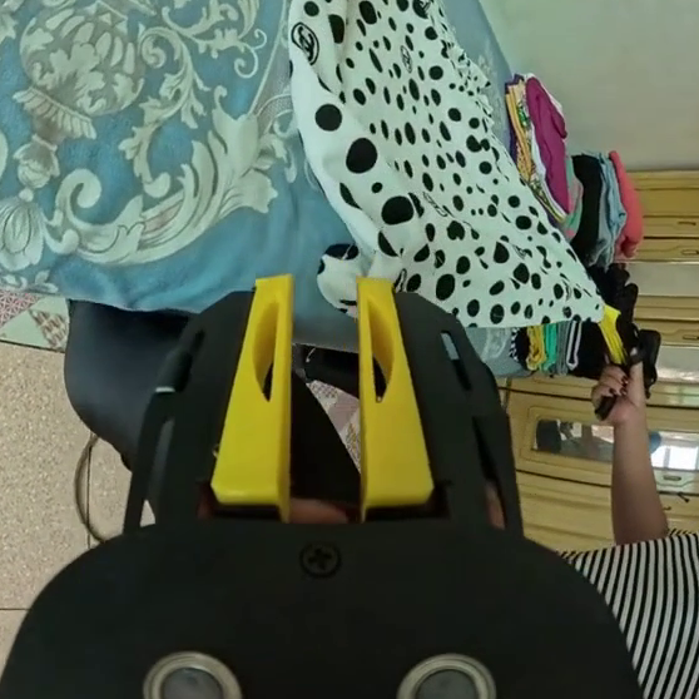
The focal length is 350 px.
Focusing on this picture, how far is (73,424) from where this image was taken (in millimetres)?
722

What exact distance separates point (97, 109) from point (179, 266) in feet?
0.41

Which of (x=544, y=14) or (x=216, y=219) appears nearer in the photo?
(x=216, y=219)

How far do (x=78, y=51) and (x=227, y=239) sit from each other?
0.583 feet

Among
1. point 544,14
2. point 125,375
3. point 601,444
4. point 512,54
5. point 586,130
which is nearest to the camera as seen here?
point 125,375

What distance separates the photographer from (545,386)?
2.05 metres

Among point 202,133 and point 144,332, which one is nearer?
point 202,133

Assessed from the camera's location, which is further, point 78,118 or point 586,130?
point 586,130

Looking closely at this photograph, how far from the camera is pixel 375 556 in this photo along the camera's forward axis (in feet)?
0.18

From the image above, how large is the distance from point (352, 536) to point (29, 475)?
40.56 inches

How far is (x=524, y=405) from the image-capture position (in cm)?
213.7

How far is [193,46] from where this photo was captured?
0.627 ft

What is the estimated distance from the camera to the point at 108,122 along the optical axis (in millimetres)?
158

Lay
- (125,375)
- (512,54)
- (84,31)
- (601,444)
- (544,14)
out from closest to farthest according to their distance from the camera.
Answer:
(84,31) → (125,375) → (544,14) → (512,54) → (601,444)

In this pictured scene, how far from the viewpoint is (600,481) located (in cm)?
178.4

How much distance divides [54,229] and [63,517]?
0.98 m

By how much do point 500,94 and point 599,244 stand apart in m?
0.91

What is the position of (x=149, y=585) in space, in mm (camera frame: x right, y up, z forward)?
(-31, -41, 46)

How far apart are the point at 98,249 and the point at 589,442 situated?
244.3 cm

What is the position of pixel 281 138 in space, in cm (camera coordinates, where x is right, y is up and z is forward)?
(-6.1, 19.3, 28.2)

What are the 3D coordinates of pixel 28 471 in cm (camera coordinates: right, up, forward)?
(-78.6, -34.7, 63.2)

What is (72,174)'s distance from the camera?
0.15 metres

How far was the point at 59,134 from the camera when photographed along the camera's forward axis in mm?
136
